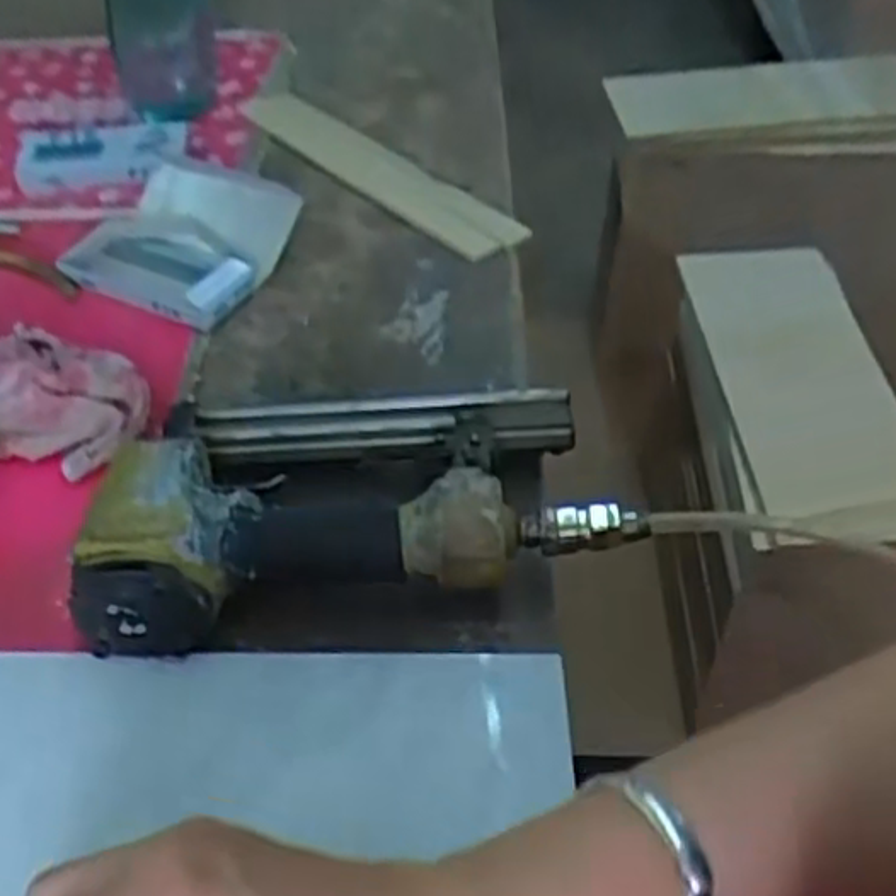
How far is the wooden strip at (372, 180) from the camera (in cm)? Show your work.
Edge pixels: (248, 101), (505, 247)
Physical span ≈ 21.3 cm
Span in the image = √((505 - 248)² + (247 - 101)²) = 296 px
Focal length ≈ 1060 px
Depth = focal length × physical span / span in the image = 1060 × 21.3 / 296 = 76.3 cm
